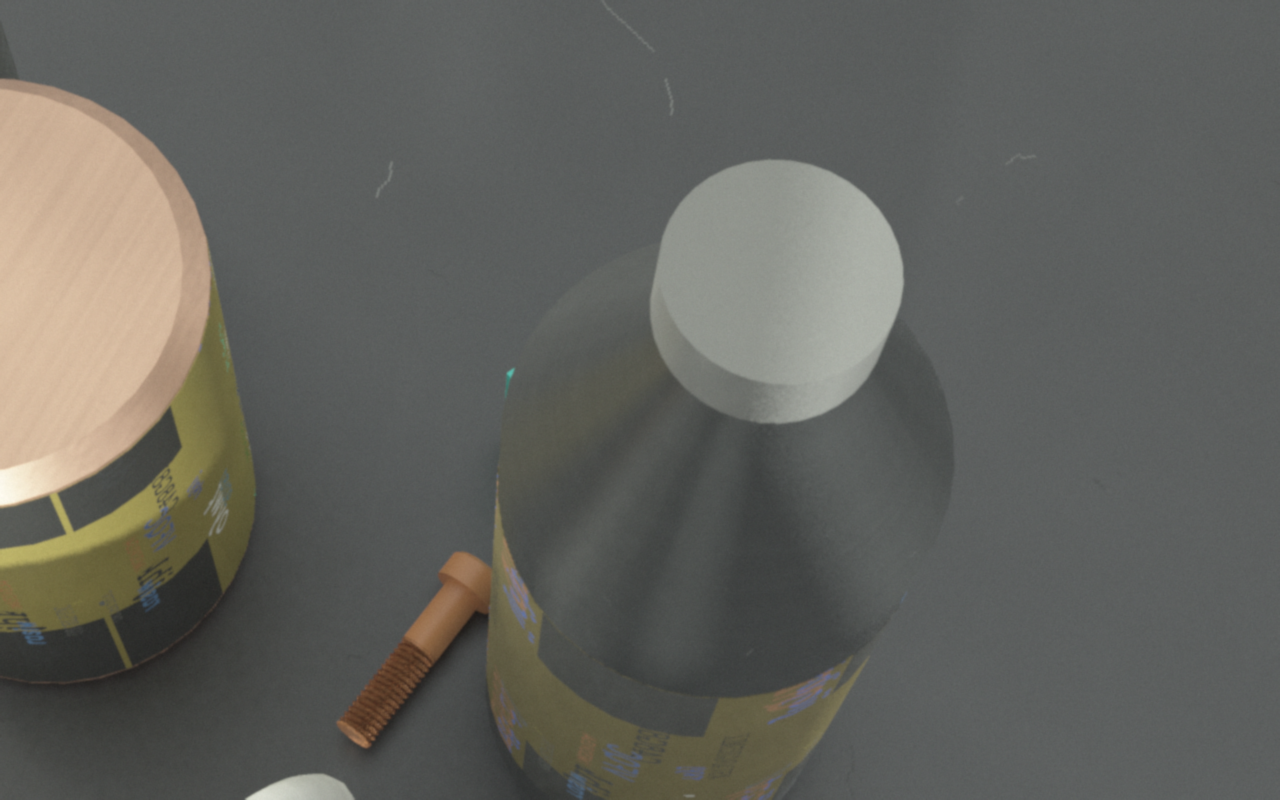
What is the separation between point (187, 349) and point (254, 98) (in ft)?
0.485

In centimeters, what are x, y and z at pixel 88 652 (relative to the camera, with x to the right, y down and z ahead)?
(-10.1, 4.6, 45.6)

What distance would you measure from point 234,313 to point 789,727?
0.557 ft

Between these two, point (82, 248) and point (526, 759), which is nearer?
point (82, 248)

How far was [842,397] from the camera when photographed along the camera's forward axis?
308mm

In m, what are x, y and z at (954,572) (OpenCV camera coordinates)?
(0.063, 0.034, 0.497)

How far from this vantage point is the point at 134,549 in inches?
16.53

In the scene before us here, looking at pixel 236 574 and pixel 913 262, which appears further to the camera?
pixel 913 262

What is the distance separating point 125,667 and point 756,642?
173mm

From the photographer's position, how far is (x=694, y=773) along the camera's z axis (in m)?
0.409

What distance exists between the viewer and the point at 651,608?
0.341 m

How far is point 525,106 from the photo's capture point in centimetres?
52.9

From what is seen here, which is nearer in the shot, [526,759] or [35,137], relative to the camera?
[35,137]

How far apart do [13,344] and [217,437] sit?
0.050 metres

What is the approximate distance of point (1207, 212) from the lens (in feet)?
1.743

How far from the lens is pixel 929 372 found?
0.358 metres

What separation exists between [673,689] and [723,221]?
3.40 inches

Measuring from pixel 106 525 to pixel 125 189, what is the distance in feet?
0.179

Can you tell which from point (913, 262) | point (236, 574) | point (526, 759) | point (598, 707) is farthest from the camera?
point (913, 262)

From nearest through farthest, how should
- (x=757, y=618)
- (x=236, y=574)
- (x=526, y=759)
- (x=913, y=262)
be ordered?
1. (x=757, y=618)
2. (x=526, y=759)
3. (x=236, y=574)
4. (x=913, y=262)

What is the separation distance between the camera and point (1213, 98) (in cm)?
54.2

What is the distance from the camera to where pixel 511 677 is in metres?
0.420

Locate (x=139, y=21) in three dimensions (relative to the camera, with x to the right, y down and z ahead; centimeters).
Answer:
(-10.7, -8.1, 52.9)
